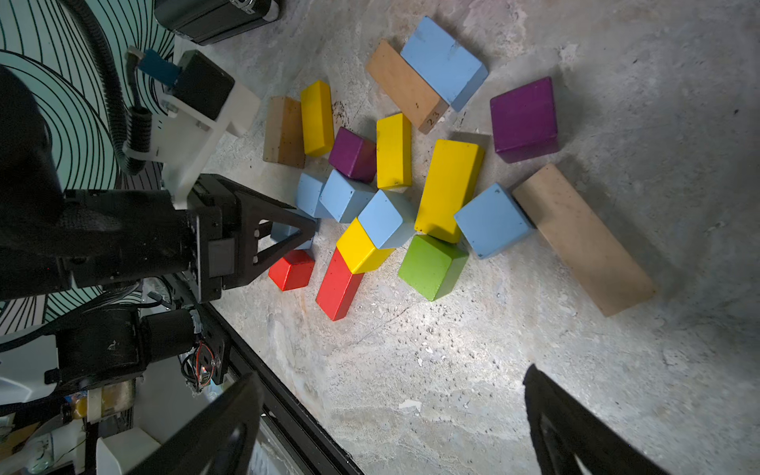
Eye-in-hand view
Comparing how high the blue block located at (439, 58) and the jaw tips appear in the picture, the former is higher.
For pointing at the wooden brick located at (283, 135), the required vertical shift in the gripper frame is up.
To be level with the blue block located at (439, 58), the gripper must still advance 14.8 centimetres.
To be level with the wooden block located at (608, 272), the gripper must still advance 4.7 centimetres.
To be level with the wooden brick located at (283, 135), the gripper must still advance 20.7 centimetres.
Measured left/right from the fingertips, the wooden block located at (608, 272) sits 10.7 centimetres right.
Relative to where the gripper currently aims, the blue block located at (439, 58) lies 3.4 centimetres right and 10.7 centimetres up.
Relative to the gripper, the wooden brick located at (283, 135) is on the left.
